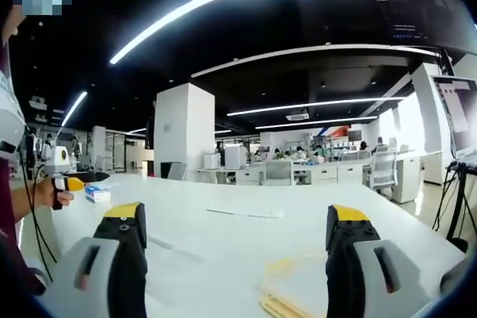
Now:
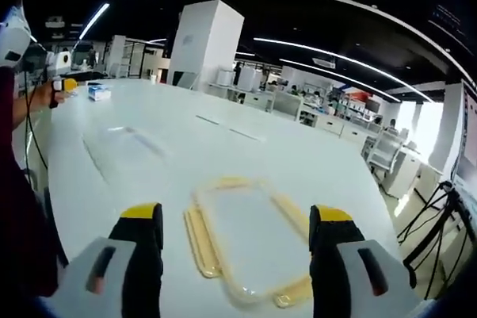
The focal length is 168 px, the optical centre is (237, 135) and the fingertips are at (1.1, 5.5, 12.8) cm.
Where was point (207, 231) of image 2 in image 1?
[295, 311]
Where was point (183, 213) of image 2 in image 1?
[261, 306]
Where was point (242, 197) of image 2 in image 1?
[301, 273]
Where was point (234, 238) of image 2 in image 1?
[317, 304]
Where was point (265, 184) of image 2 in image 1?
[312, 254]
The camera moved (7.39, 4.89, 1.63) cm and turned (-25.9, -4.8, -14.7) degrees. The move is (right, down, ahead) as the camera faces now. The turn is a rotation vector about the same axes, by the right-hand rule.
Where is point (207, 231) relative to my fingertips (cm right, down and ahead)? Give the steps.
Match in image 1: (295, 311)
Lens distortion: too large to triangulate
Depth ≈ 19.1 cm
Right of the camera ≈ -4.0 cm
Down from the camera ≈ 12.6 cm
From the fingertips = (right, down, depth) - fingertips = (-4.0, 12.6, 19.1) - (1.1, 5.5, 12.8) = (-5.1, 7.1, 6.3) cm
If I closed now, would that point be between the fingertips? no
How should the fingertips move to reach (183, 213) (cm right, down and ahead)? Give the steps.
Match in image 1: (261, 306)
Lens distortion: significant, but it mostly cancels in the depth
Corrected for the turn = (261, 306) rotated by (25.9, 4.8, 14.7) degrees = (243, 198)
Disparity in x = 243 - 183 = 60 px
Pixels from centre = 243 - 237 = 6 px
Depth = (focal length × move right - pixels from centre × move ahead) / disparity = (168 × 7.39 - 6 × 1.63) / 60 = (1241.52 - 9.78) / 60 = 1231.74 / 60 = 20.5 cm
Right of the camera ≈ -7.5 cm
Down from the camera ≈ 10.9 cm
From the fingertips = (right, down, depth) - fingertips = (-7.5, 10.9, 20.5) - (1.1, 5.5, 12.8) = (-8.6, 5.4, 7.7) cm
If I closed now, would that point be between the fingertips? no
